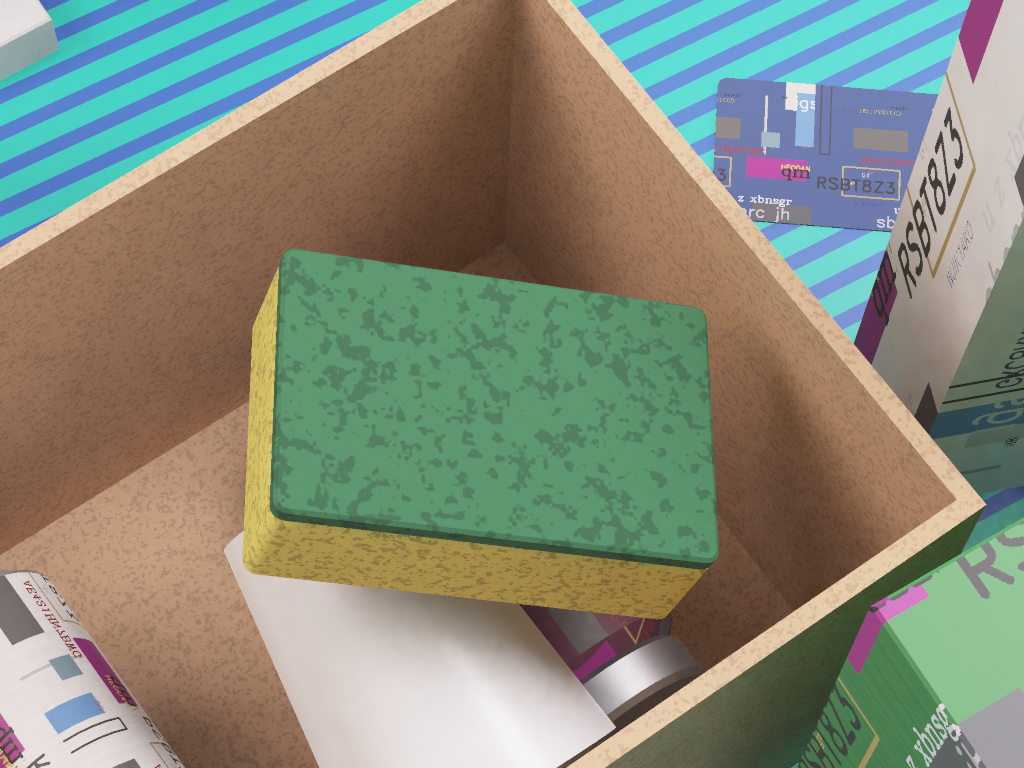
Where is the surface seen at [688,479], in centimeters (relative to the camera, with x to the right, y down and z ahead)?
(4.5, 2.4, 66.1)

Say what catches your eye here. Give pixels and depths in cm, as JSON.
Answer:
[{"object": "sponge", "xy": [478, 438], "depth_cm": 64.9}]

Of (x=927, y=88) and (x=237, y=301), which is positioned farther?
(x=927, y=88)

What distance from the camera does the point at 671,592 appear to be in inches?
26.30

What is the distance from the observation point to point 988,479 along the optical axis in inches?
32.41

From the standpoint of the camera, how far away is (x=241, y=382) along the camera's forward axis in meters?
0.824

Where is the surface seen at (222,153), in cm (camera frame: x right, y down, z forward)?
(-7.7, -6.1, 69.4)

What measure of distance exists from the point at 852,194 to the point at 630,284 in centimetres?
13.1

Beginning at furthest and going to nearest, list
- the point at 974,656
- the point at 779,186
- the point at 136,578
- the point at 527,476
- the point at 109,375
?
the point at 779,186, the point at 136,578, the point at 109,375, the point at 527,476, the point at 974,656

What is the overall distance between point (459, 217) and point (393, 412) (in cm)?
18.9

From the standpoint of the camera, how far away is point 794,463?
73.9 cm

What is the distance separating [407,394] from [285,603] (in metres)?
0.080

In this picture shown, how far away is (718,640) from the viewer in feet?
2.658

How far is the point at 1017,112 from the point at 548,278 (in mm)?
237

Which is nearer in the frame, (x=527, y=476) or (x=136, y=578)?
(x=527, y=476)

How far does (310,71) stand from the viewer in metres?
0.696

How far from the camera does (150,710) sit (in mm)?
797

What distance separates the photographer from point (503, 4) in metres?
0.725
